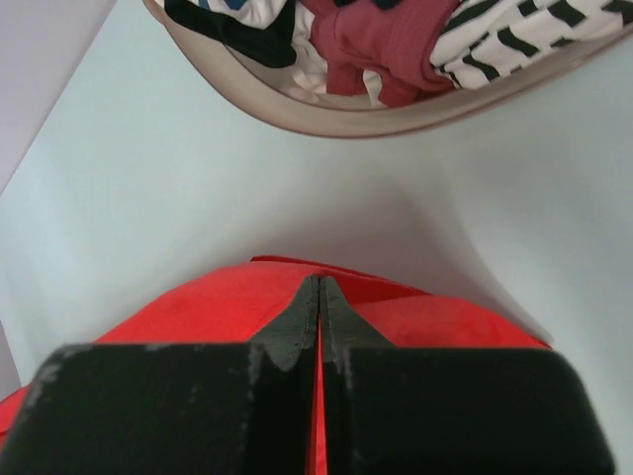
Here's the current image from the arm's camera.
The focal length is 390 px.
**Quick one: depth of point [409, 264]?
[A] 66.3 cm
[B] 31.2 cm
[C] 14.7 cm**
[B]

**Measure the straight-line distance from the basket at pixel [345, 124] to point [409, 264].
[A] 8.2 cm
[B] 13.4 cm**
[B]

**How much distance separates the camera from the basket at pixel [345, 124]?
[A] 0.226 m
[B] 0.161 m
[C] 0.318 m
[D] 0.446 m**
[A]

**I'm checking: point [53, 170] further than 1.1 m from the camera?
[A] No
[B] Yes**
[A]

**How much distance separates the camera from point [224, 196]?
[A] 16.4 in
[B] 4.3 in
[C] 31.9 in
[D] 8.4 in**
[A]

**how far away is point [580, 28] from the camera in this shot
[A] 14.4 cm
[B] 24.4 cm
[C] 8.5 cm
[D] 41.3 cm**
[A]

